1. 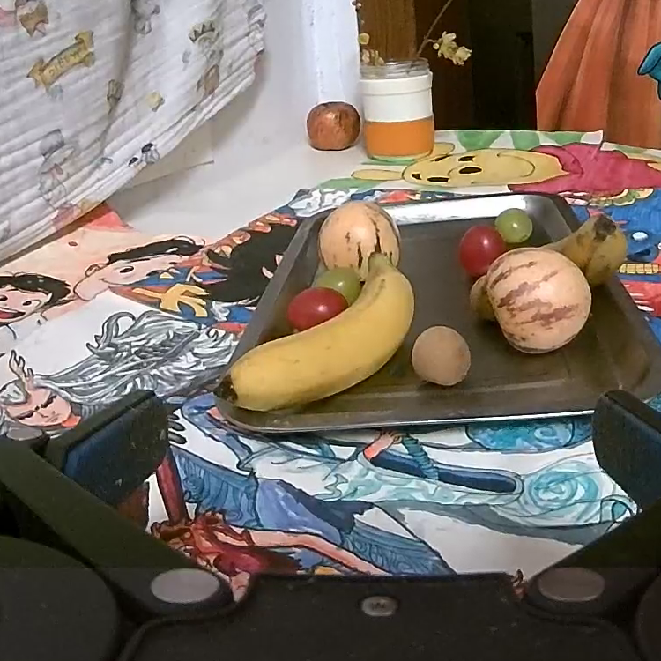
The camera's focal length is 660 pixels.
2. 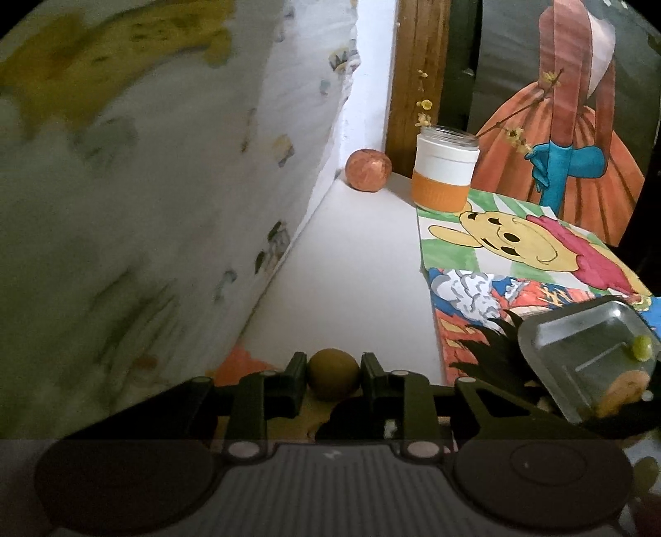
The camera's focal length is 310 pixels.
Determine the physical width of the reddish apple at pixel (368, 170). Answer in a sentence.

My estimate is 6.4 cm.

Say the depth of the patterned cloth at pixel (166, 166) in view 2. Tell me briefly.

Somewhere near 5.8 cm.

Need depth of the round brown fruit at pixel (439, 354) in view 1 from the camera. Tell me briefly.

Looks like 29.5 cm.

